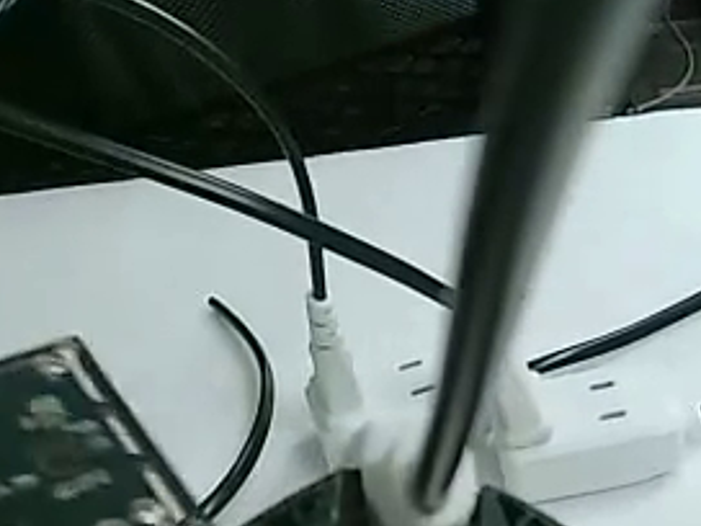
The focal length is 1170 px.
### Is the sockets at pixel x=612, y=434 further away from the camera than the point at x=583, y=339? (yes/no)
no

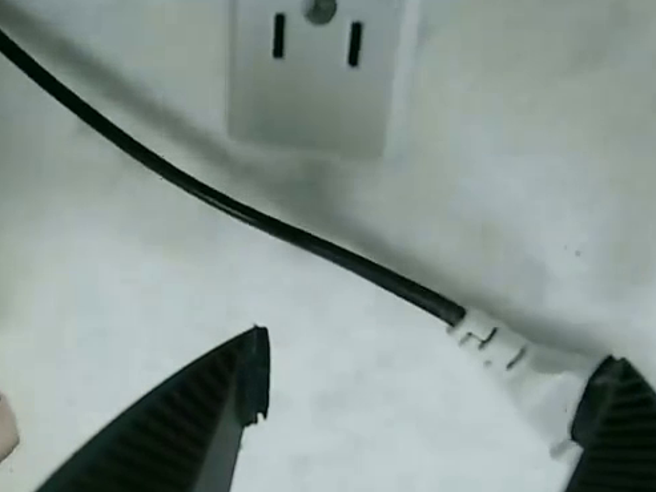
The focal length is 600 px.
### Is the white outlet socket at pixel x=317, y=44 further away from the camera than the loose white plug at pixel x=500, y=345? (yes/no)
no

